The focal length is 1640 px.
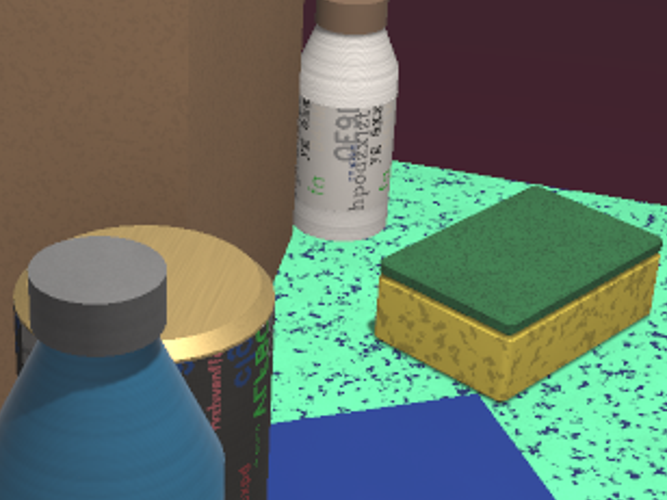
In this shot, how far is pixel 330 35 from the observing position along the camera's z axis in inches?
26.98

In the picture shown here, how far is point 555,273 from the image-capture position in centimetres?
63.0

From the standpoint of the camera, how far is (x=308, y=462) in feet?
1.833

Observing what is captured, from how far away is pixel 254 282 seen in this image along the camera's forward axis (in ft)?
1.519

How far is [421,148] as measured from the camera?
2.880 meters

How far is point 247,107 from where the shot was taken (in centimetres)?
57.7
